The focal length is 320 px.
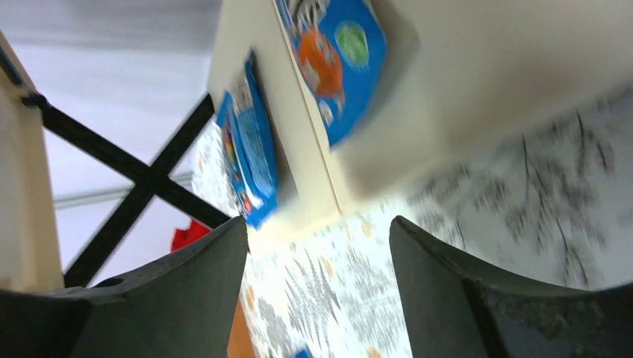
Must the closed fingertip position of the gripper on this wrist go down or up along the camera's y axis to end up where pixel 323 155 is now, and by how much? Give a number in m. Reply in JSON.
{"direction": "up", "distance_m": 0.035}

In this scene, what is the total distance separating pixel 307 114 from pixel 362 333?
0.173 metres

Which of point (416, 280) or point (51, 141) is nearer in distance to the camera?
point (416, 280)

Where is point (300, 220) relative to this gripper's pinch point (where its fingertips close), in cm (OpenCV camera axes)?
(-1.4, 1.0, 9.7)

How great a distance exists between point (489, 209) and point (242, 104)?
0.655ft

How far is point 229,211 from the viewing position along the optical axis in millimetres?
585

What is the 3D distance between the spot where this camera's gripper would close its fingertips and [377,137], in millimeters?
49

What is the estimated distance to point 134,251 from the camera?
90.5 centimetres

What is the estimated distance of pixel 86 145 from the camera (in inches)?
14.56

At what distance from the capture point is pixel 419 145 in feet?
0.431

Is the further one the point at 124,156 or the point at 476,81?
the point at 124,156

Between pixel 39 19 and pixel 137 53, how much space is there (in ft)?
0.374

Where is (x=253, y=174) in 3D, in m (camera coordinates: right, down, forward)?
(-0.052, -0.007, 0.255)

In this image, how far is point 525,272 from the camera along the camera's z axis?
0.425ft

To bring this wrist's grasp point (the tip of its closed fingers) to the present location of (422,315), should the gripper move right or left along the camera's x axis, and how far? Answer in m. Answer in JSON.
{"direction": "right", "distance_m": 0.034}

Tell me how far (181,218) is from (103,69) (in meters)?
0.577

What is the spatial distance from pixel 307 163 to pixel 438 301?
0.145 metres

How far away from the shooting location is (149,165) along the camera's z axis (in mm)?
377

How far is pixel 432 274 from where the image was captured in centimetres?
9.3

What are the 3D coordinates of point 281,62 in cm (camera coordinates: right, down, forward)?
(-2.7, -8.5, 22.7)

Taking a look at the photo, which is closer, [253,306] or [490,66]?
[490,66]

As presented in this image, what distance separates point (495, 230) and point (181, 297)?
125mm

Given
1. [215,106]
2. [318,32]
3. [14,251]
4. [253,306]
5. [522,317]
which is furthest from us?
[253,306]

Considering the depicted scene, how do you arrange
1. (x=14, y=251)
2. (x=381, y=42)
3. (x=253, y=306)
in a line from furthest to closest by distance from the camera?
(x=253, y=306) > (x=14, y=251) > (x=381, y=42)

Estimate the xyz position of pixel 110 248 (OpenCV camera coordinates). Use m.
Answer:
(-0.217, 0.068, 0.331)

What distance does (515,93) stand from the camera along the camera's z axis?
3.78 inches

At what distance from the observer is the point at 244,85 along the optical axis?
0.267 meters
